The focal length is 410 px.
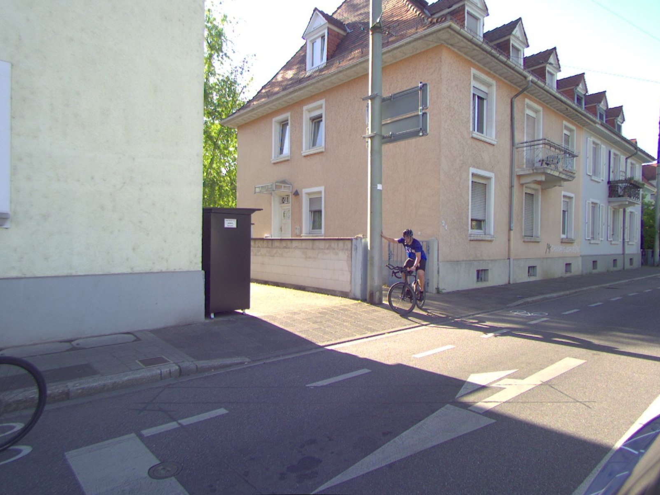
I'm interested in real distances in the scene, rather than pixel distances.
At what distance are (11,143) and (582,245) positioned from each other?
23.1 meters

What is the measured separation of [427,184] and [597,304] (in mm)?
5343

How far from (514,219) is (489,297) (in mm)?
4916

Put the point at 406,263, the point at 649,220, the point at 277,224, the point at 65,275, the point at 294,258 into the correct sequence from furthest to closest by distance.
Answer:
the point at 649,220
the point at 277,224
the point at 294,258
the point at 406,263
the point at 65,275

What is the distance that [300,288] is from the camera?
11.4 metres

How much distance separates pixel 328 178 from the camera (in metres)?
15.8

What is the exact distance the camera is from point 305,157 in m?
16.8

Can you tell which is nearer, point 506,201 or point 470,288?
point 470,288

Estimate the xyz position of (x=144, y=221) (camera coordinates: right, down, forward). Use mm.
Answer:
(-2984, -402, 6395)

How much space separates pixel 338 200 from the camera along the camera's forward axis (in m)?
15.4

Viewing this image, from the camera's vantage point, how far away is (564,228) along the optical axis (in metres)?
19.4

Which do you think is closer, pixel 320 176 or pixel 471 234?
pixel 471 234

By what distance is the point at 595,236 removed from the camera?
22.3m

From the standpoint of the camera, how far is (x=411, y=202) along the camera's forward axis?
13.1 m

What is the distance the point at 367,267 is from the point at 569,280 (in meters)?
10.9

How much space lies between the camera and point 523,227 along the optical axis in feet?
53.4

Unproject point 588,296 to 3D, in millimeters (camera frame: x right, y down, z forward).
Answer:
(7627, 1404, 12684)

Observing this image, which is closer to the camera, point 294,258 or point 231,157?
point 294,258

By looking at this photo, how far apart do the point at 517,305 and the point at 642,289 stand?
7.56 metres

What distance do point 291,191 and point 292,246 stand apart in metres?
5.95

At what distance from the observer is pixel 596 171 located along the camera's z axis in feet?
75.5

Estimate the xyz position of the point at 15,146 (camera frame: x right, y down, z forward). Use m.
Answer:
(-4.21, -1.30, 5.20)

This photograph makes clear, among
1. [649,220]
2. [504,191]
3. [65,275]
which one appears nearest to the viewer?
[65,275]
